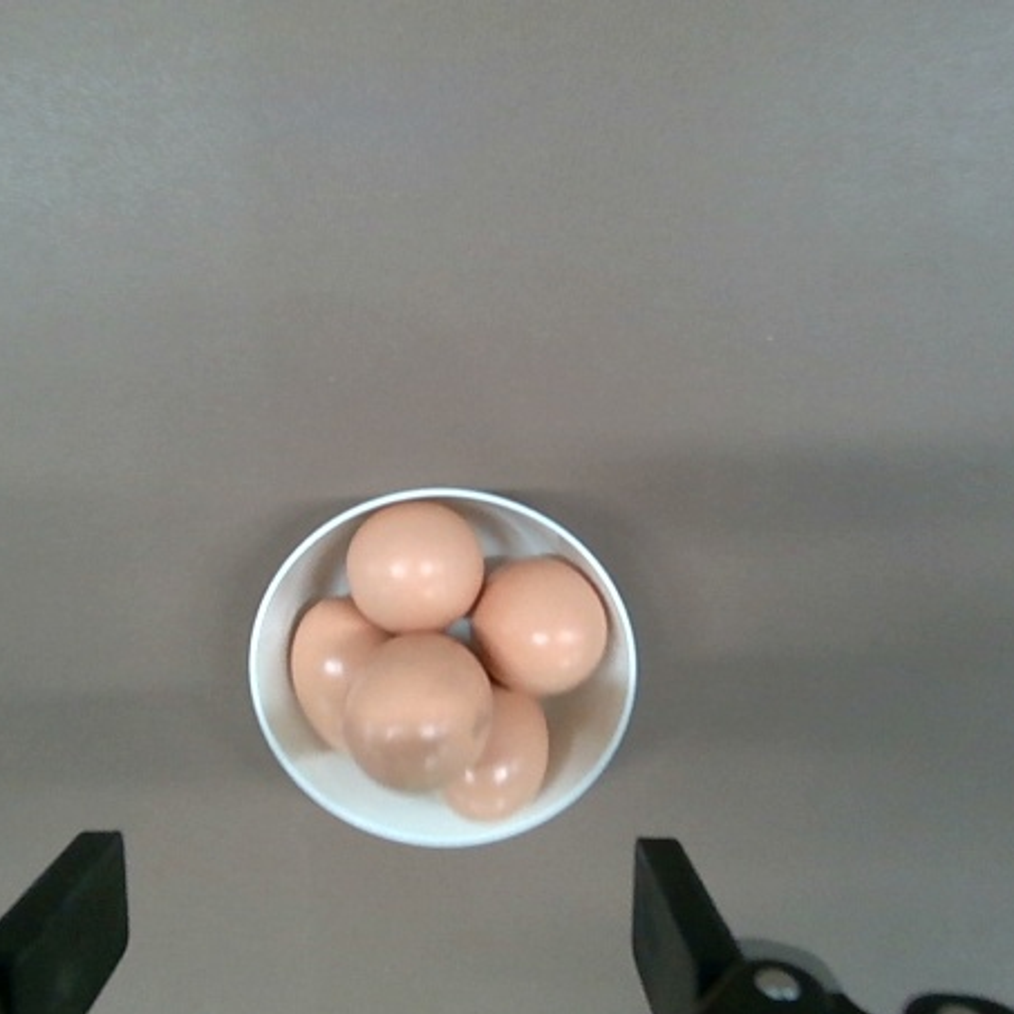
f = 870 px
Question: Which is further off, the egg @ (421,695) or the white round bowl @ (589,715)?
Answer: the white round bowl

Question: Hey, how wide's the white round bowl @ (589,715), in centimeters?
Answer: 11.9 centimeters

Question: How wide should I open the fingers to get around the egg @ (421,695), in centimeters?
Answer: 4.0 centimeters

